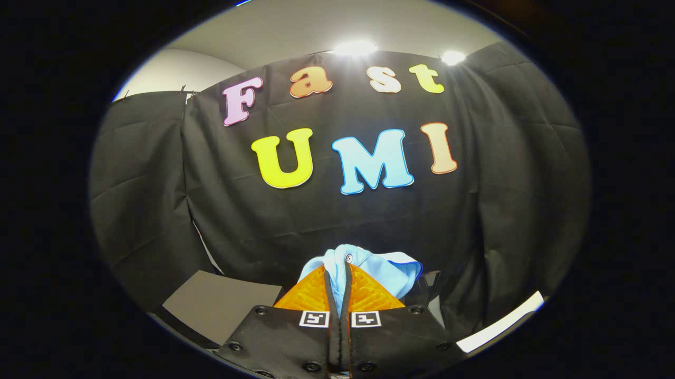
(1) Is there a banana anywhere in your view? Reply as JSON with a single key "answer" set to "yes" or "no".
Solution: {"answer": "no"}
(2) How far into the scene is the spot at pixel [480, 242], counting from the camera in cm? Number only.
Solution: 75.4
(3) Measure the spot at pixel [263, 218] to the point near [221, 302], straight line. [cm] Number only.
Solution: 58.3
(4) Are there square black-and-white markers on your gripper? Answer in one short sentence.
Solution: Yes, there are square black-and-white markers on the gripper.
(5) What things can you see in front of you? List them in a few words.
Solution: Colourful letters, black curtains, light blue cloth, ceiling lights, gripper fingers
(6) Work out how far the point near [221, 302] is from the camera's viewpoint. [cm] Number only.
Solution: 28.8
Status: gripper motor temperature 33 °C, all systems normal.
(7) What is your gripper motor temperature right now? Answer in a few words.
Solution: 33 °C
